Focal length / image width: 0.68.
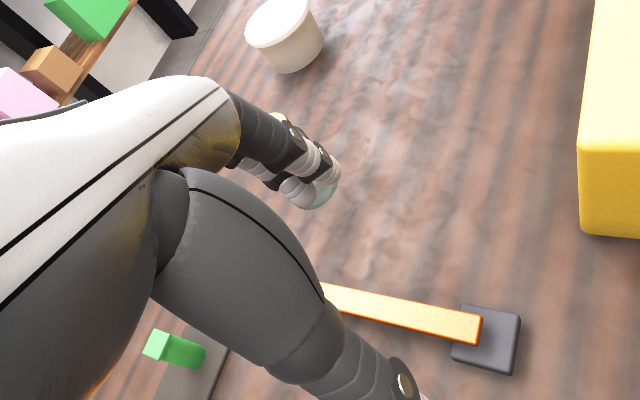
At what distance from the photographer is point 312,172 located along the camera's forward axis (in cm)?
19.0

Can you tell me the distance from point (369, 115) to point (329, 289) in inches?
10.16

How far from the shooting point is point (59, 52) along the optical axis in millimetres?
1643

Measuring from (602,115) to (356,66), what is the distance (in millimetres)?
413

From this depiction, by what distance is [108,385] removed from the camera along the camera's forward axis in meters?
0.57

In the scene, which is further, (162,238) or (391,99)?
(391,99)

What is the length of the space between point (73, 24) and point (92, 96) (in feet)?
1.20

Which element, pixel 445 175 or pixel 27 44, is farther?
pixel 27 44

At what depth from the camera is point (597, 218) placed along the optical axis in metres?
0.36

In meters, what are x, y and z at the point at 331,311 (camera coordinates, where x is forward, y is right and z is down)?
(0.108, 0.003, 0.027)

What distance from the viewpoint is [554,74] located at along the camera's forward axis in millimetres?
492

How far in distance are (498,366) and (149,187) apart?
358 mm

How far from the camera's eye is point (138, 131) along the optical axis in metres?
0.09

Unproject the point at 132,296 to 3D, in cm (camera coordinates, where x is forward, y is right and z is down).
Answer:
(7.1, -3.0, 1.6)

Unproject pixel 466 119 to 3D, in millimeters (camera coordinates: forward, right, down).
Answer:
(517, 172, -94)

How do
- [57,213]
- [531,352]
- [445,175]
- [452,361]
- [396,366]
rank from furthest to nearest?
[445,175]
[452,361]
[531,352]
[396,366]
[57,213]

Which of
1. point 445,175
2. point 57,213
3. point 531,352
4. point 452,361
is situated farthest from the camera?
point 445,175

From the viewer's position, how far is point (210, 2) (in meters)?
2.86

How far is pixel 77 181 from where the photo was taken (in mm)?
66

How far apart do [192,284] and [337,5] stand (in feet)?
2.52

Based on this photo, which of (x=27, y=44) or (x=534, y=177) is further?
(x=27, y=44)

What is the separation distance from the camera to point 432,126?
0.54 meters

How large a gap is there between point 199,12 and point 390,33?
2562 millimetres
